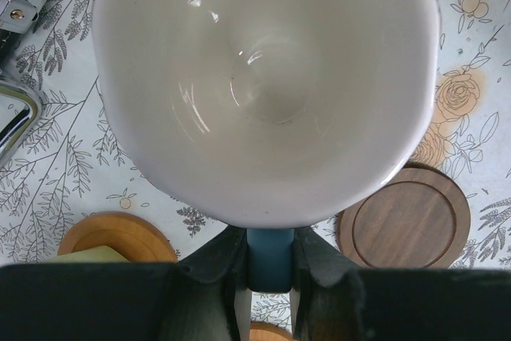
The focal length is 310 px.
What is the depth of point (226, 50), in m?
0.095
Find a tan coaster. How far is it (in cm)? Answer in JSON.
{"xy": [404, 229], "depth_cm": 20.8}
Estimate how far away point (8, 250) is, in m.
0.231
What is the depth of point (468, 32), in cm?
18.0
